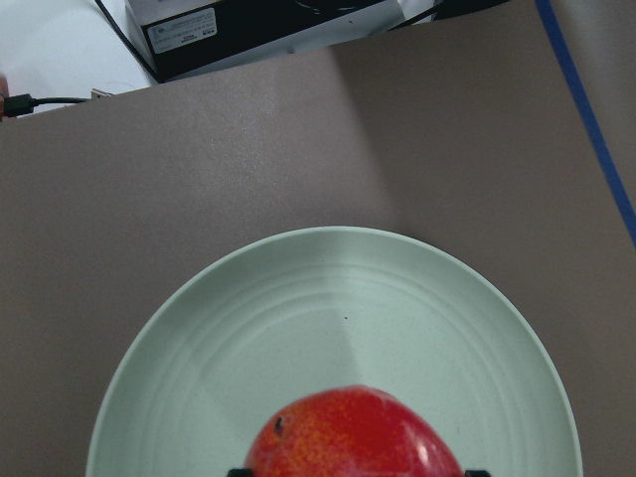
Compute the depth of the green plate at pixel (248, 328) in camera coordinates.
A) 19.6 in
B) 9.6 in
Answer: B
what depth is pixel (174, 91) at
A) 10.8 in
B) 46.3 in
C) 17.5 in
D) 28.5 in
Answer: A
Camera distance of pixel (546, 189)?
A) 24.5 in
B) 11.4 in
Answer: B
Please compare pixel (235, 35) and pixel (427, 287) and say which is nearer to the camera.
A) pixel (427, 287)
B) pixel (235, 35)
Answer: A
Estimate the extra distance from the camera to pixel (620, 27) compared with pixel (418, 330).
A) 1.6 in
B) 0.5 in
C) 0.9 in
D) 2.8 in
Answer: D
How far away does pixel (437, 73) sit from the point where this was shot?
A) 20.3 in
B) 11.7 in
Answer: B
